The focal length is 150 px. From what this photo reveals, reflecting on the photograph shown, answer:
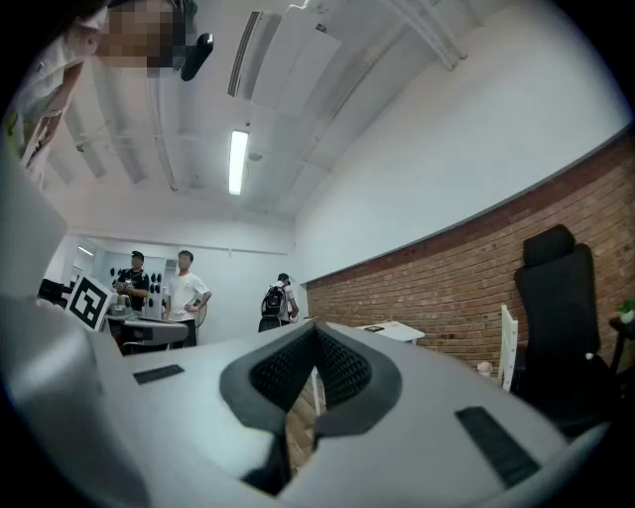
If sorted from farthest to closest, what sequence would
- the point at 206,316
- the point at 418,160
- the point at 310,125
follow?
the point at 206,316, the point at 310,125, the point at 418,160

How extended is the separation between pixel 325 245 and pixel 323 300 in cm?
97.3

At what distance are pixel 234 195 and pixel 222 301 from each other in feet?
7.276

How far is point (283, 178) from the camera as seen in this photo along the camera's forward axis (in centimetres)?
260.4

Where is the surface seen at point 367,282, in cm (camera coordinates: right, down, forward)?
(58.7, 37.5, 172.9)

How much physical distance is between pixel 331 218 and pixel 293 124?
4.906ft

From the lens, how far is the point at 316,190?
9.251ft

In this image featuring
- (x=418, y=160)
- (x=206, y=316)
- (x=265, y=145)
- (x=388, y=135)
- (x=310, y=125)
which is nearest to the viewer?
(x=418, y=160)

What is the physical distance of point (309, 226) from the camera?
2.967 metres

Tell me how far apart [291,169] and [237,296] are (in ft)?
8.460

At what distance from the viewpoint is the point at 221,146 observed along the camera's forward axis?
6.075 ft

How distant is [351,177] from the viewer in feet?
6.196

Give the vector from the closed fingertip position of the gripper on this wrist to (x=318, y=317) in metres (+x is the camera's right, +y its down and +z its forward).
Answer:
(0.007, 1.172, 2.529)

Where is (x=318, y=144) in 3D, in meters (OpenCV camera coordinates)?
(0.000, -1.569, 1.911)

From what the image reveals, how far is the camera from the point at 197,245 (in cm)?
252.0

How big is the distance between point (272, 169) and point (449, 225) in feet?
8.686

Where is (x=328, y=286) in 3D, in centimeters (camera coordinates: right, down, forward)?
(16.8, 59.0, 246.4)

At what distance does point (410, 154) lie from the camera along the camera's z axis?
1124mm

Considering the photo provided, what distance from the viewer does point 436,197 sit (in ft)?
3.129

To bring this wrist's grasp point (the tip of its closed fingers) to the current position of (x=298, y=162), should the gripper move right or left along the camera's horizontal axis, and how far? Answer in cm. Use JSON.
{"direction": "left", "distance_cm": 32.4}

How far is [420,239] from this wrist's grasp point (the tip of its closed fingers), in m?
1.316

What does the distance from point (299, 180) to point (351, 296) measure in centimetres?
219.1

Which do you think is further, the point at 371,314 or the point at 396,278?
the point at 371,314

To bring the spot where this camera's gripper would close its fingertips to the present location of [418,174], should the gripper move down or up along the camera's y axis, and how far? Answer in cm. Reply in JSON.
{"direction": "up", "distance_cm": 72.8}

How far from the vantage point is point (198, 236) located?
257.6cm

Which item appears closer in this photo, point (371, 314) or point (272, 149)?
point (371, 314)

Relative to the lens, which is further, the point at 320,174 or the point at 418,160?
the point at 320,174
